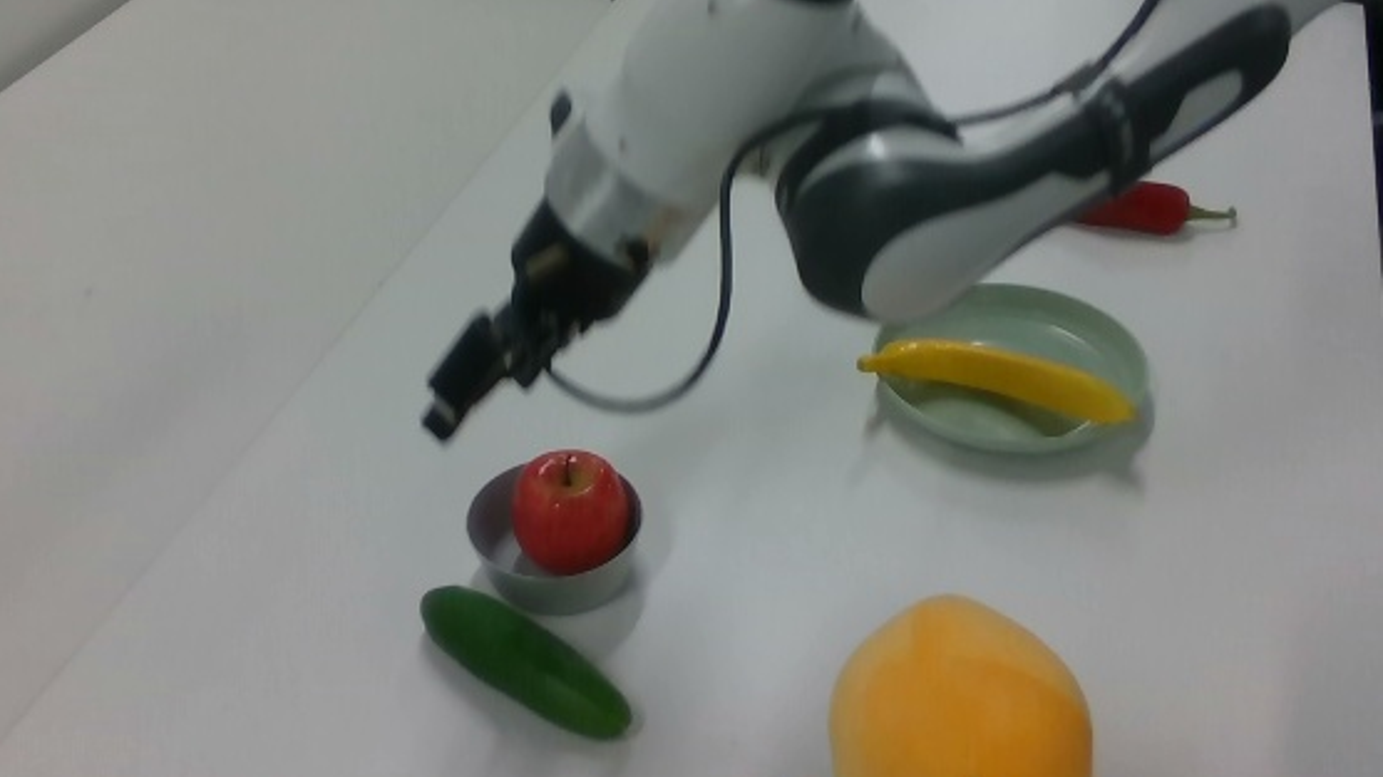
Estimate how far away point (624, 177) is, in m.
0.770
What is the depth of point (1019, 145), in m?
0.722
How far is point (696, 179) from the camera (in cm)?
77.0
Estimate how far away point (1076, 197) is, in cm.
73.9
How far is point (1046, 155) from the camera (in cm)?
71.6
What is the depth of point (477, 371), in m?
0.828
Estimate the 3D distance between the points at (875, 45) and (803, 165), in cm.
7.3
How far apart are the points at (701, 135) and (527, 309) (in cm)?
15.3
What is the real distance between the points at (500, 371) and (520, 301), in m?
0.046
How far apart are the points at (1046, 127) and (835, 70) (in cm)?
11.1
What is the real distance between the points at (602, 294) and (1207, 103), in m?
0.319
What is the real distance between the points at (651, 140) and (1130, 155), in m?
0.232
